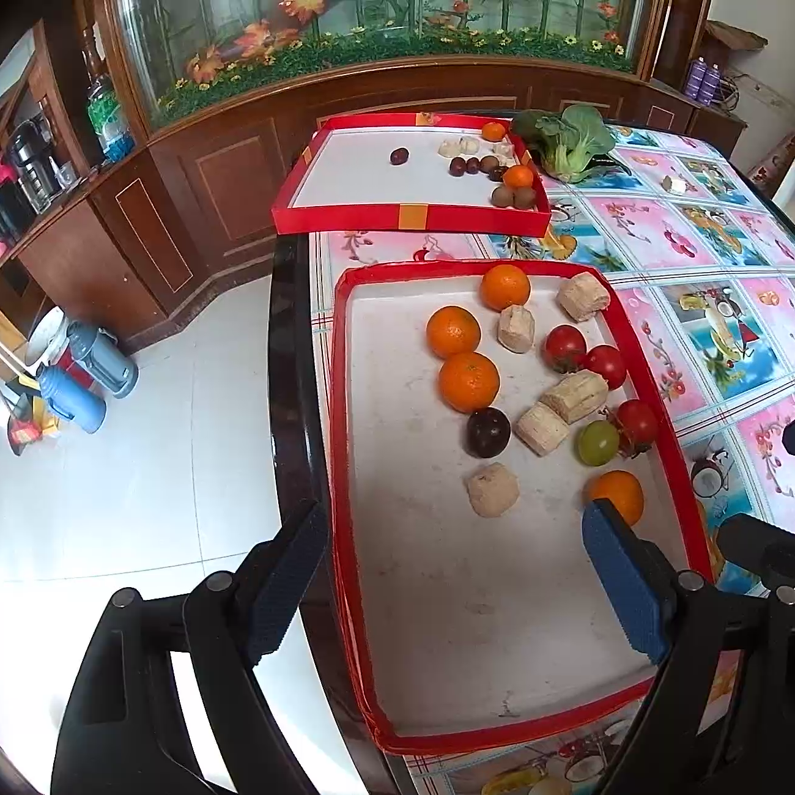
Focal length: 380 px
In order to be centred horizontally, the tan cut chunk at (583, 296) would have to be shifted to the left.
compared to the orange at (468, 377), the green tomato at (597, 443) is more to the right in this shot.
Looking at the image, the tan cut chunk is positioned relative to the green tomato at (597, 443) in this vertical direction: up.
